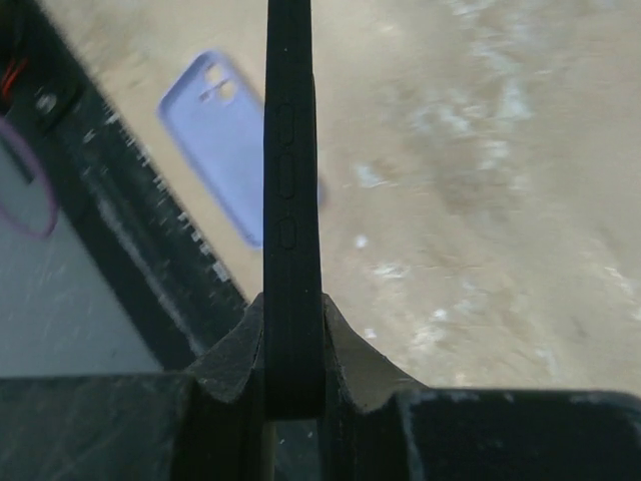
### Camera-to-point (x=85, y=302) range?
16.1 inches

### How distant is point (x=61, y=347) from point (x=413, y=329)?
13.9 inches

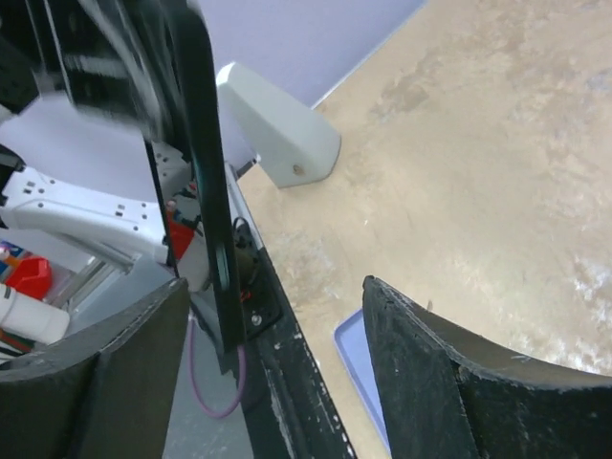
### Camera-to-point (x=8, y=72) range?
10.9 inches

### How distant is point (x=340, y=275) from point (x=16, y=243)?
34.3 inches

